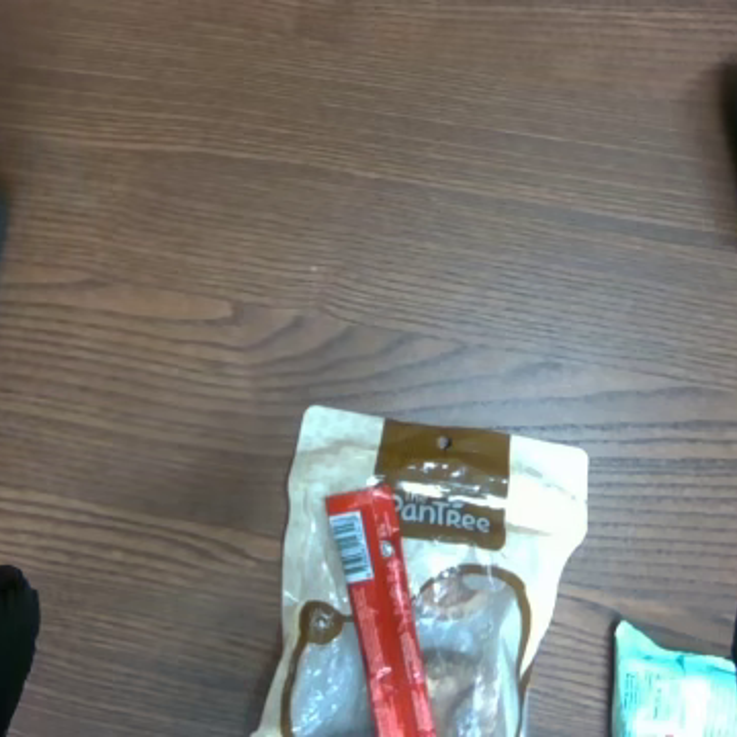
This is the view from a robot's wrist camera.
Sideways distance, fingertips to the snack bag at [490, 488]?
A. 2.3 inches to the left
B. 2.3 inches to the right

B.

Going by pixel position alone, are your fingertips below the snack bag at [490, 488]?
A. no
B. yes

B.

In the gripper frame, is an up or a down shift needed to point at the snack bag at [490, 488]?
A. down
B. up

A.

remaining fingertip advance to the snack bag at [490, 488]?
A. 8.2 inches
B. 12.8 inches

A.

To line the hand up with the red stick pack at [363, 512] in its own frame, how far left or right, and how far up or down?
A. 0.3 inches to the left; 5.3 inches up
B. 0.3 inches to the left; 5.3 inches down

B.

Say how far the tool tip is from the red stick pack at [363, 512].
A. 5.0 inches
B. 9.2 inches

B.

